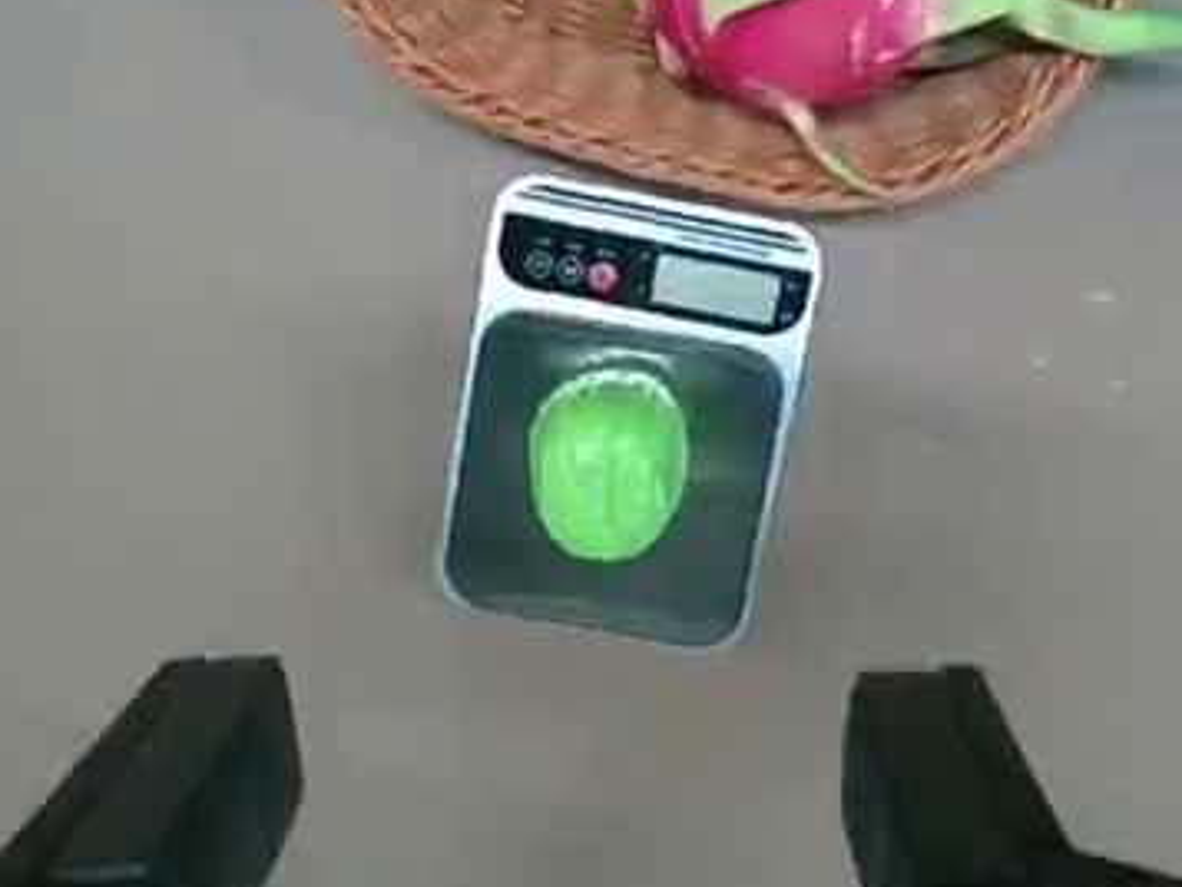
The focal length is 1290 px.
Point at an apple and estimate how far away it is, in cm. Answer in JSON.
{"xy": [607, 465], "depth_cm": 50.6}
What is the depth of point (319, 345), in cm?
60.1
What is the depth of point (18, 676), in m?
0.631
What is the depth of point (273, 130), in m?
0.588
